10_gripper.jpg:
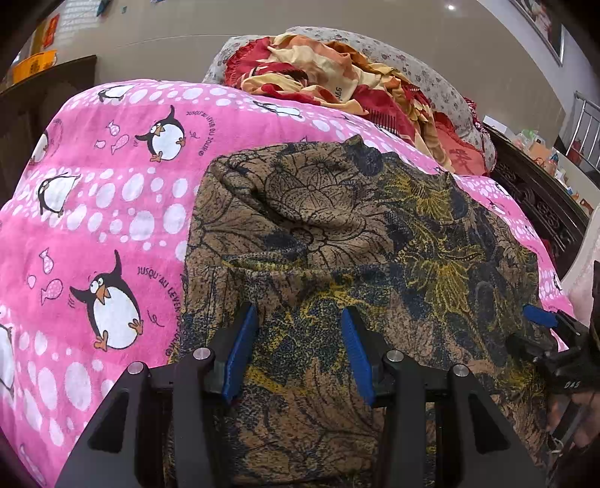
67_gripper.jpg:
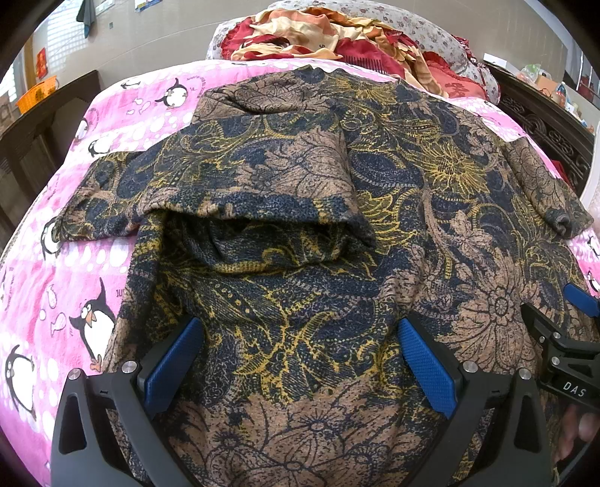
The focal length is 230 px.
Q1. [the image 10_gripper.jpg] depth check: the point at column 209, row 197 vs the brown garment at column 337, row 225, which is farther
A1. The farther one is the brown garment at column 337, row 225.

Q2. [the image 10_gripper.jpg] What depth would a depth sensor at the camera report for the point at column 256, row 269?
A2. About 11.5 cm from the camera.

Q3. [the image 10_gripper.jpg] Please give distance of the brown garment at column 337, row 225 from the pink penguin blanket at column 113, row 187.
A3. Just about 16.8 cm.

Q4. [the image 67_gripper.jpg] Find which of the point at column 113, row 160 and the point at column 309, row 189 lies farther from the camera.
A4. That's the point at column 113, row 160.

